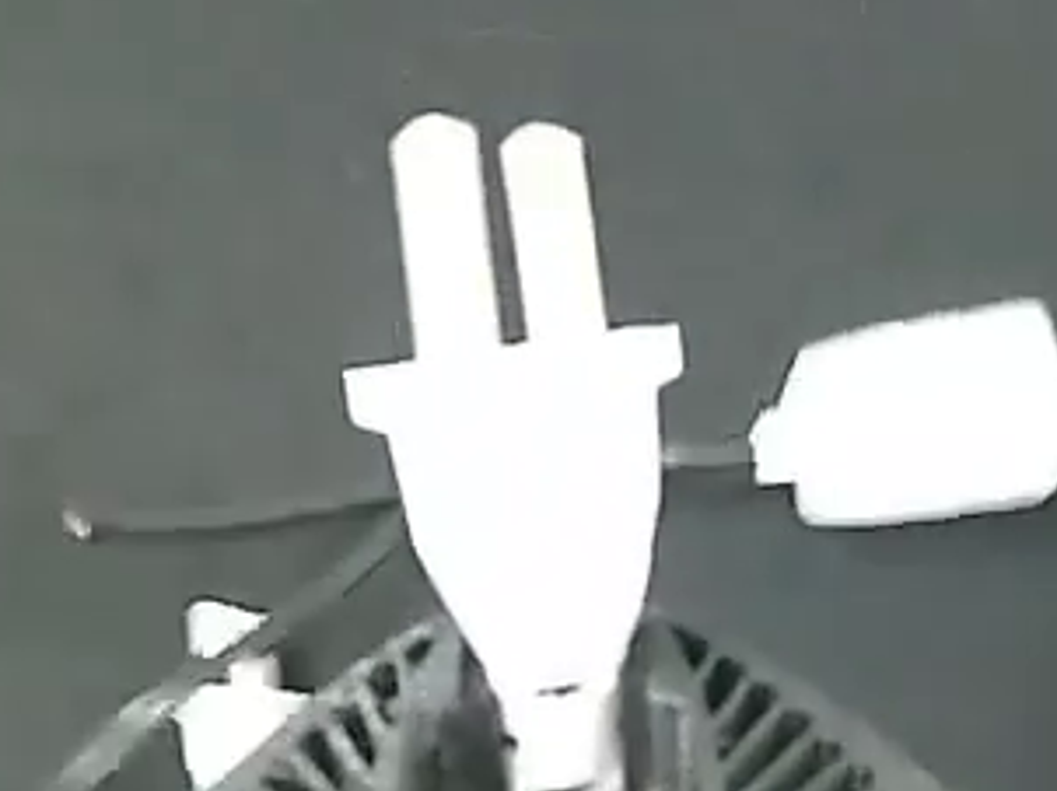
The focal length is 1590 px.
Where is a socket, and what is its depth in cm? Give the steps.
Location: (925, 418)
Edges: (899, 321), (930, 521)
Size in the image = √((930 − 899)² + (521 − 321)²) = 202 px
Actual size ≈ 3.7 cm
Depth = focal length × actual size ÷ size in the image = 1590 × 3.7 ÷ 202 = 29.1 cm
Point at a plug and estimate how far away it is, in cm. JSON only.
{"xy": [512, 418], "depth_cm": 11.0}
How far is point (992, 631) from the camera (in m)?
0.282
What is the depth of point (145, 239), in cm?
31.8
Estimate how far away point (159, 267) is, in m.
0.316
